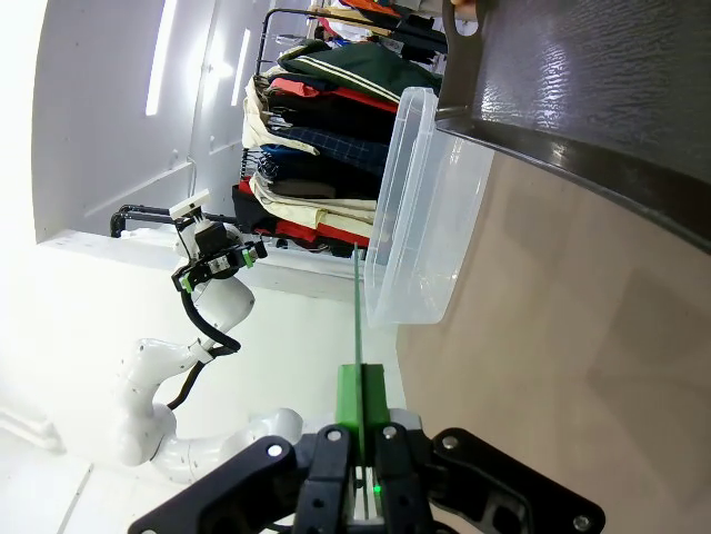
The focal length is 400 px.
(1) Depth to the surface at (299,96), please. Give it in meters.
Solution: 1.52
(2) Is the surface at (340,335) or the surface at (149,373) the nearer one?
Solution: surface at (149,373)
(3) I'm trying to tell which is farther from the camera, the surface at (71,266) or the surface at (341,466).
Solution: surface at (71,266)
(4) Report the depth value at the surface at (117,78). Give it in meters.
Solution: 2.08
